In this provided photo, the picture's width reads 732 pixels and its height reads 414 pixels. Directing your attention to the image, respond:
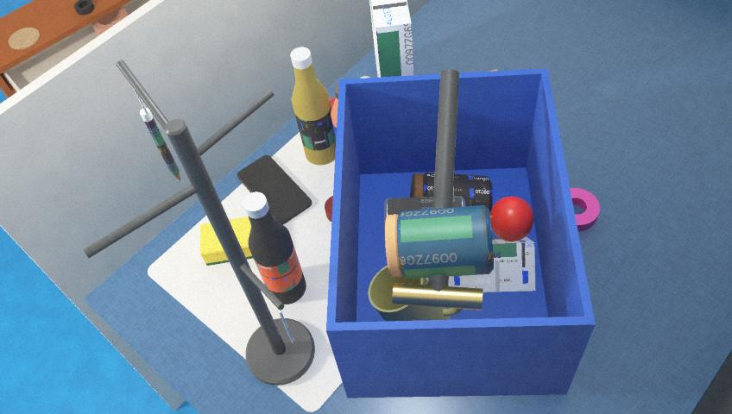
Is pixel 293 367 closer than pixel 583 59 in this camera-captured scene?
Yes

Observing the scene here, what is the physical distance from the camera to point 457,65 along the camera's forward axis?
1.333 meters

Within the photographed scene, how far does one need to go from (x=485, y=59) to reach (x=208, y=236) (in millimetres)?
620

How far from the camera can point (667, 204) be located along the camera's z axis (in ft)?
3.659

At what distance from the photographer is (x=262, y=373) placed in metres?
0.996

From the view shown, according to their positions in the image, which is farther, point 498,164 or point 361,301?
point 498,164

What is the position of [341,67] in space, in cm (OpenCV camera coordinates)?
(-5.9, -33.2, 167.4)

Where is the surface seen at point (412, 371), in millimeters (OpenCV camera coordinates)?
(59, 210, 895)

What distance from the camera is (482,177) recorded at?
1072 millimetres

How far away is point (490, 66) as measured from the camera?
132.4 centimetres

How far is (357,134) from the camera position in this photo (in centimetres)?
111.4

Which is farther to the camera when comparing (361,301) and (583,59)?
(583,59)

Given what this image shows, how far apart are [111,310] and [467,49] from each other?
0.797 metres

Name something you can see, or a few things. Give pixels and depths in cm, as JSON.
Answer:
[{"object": "bottle", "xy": [274, 251], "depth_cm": 95.4}, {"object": "hammer", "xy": [442, 200], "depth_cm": 88.8}, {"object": "jar", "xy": [439, 242], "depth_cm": 84.4}, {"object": "pencil", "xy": [160, 142], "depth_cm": 75.4}]

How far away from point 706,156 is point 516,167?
12.28 inches

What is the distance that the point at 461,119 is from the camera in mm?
1081

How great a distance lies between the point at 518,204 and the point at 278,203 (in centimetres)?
40.9

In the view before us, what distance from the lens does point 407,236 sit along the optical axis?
85.1 centimetres
